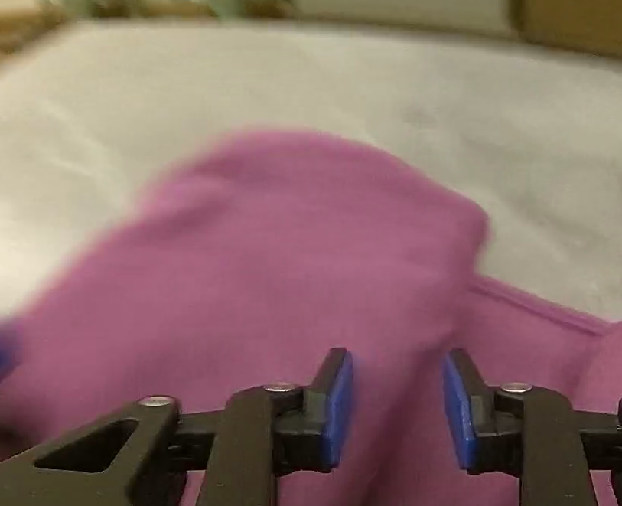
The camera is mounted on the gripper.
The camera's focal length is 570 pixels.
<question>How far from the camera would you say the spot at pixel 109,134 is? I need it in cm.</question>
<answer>around 48.8 cm</answer>
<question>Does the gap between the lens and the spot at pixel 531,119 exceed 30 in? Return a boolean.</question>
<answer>false</answer>
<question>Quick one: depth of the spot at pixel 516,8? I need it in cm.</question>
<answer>around 113.7 cm</answer>
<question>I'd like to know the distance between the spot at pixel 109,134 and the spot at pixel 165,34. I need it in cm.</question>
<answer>around 23.8 cm</answer>
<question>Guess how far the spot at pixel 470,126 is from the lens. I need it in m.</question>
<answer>around 0.397 m</answer>
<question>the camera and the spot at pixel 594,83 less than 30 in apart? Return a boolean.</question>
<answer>true</answer>
